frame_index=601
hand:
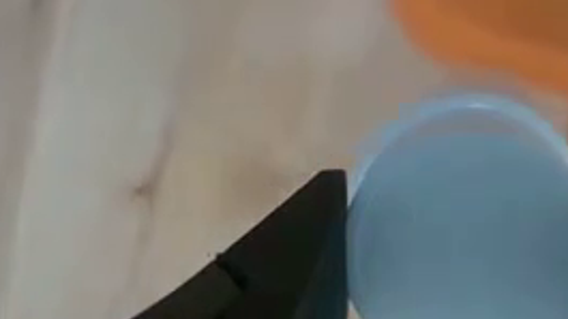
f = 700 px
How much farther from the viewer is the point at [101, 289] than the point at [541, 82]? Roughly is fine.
About 46 mm

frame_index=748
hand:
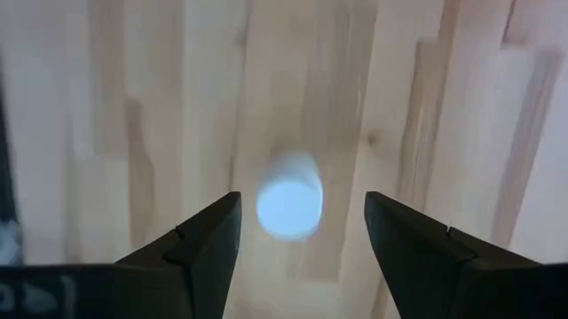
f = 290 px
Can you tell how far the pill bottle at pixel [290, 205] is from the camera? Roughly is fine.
About 176 mm

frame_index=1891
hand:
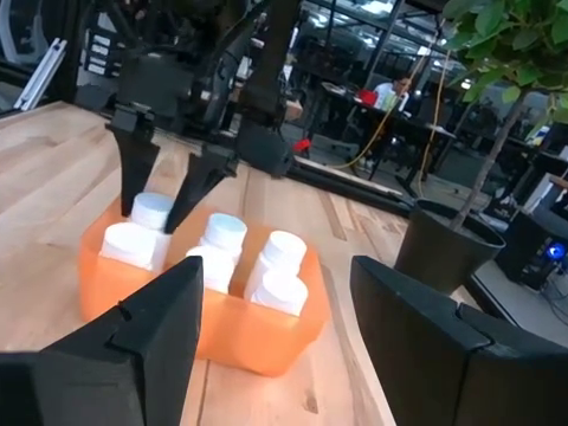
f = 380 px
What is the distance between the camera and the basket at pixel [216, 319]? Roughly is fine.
About 268 mm

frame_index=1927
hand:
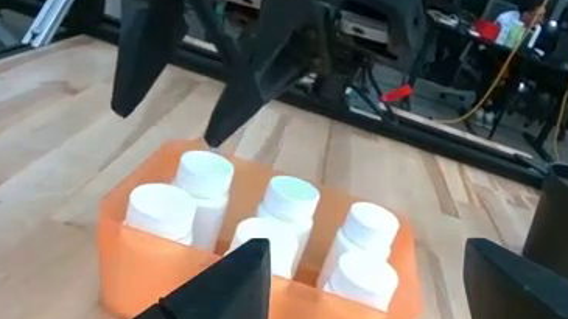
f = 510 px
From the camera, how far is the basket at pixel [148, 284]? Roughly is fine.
About 273 mm

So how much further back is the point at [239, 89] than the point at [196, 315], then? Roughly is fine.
About 163 mm

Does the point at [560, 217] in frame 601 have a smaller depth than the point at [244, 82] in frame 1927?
Yes

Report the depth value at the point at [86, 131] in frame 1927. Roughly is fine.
About 493 mm

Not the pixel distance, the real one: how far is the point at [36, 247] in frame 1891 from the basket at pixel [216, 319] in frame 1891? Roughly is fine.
About 185 mm

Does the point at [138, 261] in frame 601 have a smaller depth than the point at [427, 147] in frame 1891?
Yes

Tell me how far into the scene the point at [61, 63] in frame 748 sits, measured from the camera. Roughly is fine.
About 216 mm

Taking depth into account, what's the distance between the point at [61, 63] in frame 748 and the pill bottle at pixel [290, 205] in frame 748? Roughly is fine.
About 203 mm

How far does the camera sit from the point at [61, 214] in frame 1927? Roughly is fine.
About 371 mm

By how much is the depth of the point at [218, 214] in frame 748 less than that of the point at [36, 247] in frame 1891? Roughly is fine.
235 mm

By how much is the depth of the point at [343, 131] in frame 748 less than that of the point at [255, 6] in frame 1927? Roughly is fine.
45 mm

